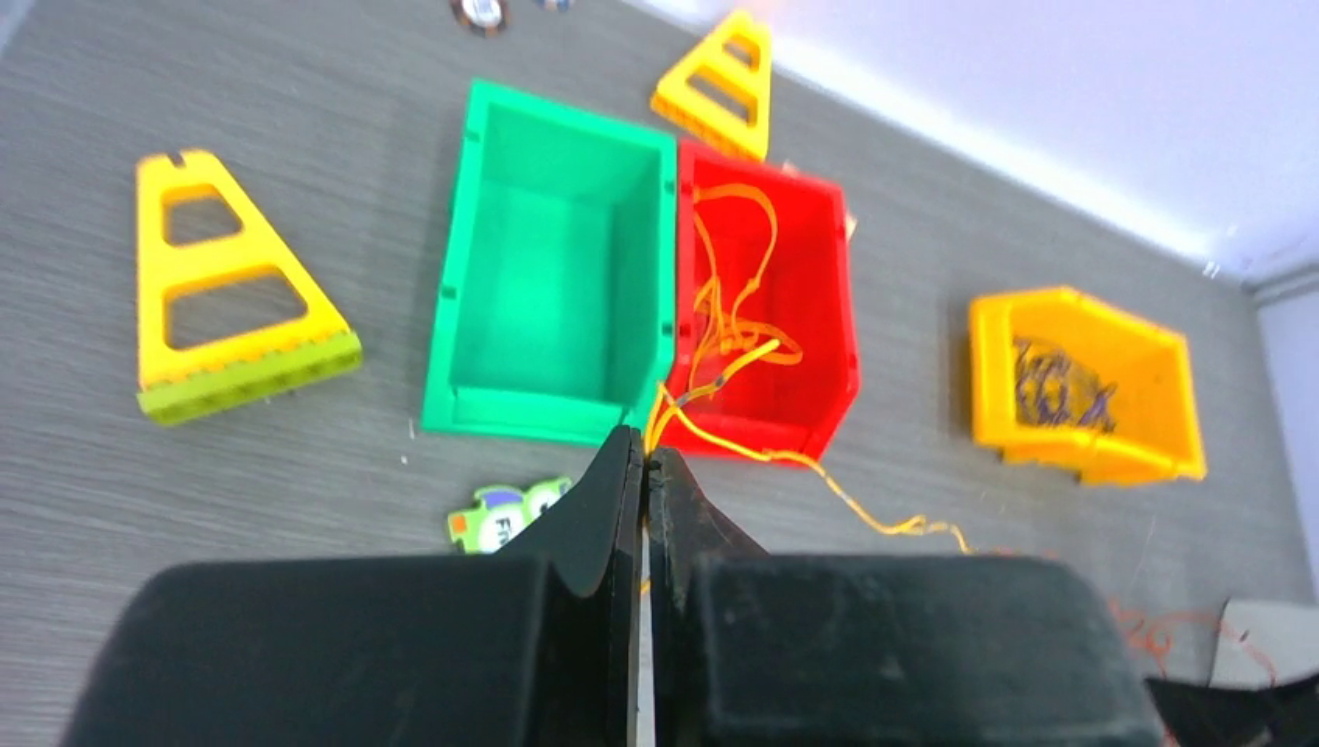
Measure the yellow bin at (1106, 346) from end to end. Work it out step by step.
Physical span ≈ 15.6 cm
Endpoints: (1085, 296), (1090, 483)
Span in pixels = √((1090 - 1085)² + (483 - 296)²) = 187 px
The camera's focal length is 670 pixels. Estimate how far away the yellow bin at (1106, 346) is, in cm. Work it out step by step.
Distance = focal length · physical span / span in pixels = 670 · 15.6 / 187 = 55.9 cm
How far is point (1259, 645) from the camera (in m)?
0.56
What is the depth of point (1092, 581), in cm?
54.2
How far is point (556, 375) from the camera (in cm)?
40.9
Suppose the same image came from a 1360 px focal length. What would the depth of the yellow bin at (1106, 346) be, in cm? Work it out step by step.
Distance = focal length · physical span / span in pixels = 1360 · 15.6 / 187 = 113.5 cm
